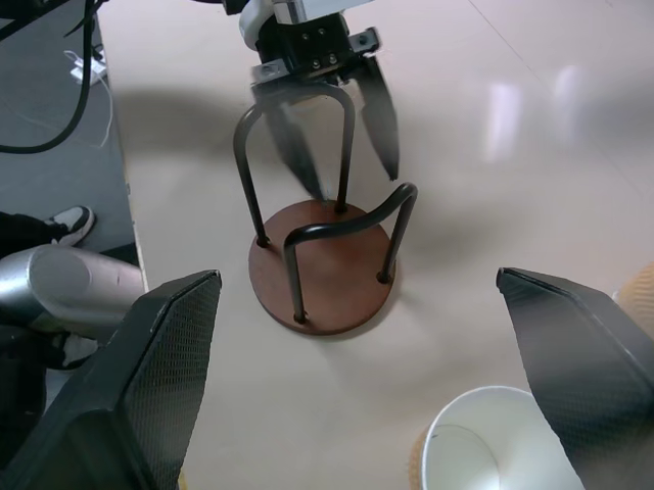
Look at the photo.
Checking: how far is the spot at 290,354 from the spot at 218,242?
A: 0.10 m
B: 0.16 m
A: 0.10 m
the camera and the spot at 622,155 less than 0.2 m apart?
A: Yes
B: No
B: No
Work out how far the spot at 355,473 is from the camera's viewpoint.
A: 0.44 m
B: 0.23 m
B: 0.23 m
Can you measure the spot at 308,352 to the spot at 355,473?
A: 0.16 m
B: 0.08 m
B: 0.08 m
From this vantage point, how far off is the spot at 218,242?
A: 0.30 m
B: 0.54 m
A: 0.30 m
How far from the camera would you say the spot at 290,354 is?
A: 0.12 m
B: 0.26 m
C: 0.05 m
B: 0.26 m
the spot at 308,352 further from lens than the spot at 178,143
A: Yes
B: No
B: No
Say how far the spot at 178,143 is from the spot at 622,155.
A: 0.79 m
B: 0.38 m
B: 0.38 m
